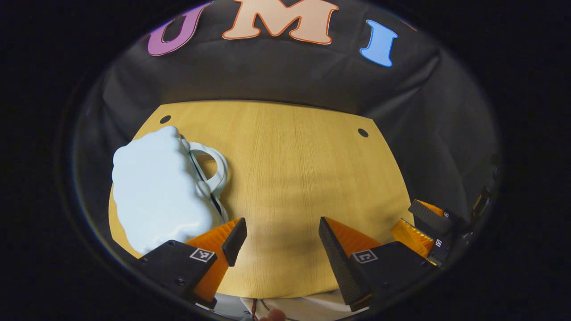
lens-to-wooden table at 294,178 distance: 37.7 cm.
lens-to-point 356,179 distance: 40.2 cm.
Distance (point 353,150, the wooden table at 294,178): 25.9 cm.
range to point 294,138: 45.7 cm.
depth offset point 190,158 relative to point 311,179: -13.0 cm.
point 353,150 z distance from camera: 47.2 cm.
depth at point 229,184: 33.3 cm.
